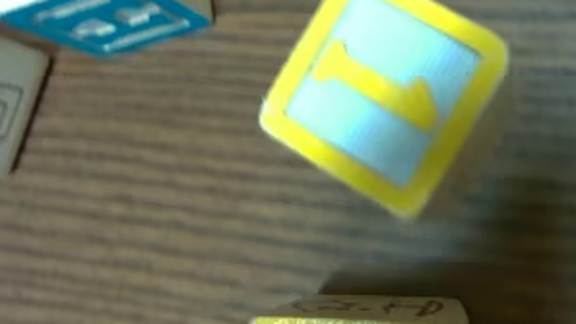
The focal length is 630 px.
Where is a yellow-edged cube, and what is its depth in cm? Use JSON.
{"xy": [390, 96], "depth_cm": 9.4}
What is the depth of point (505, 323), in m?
0.116
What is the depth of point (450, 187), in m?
0.102
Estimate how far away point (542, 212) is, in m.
0.116
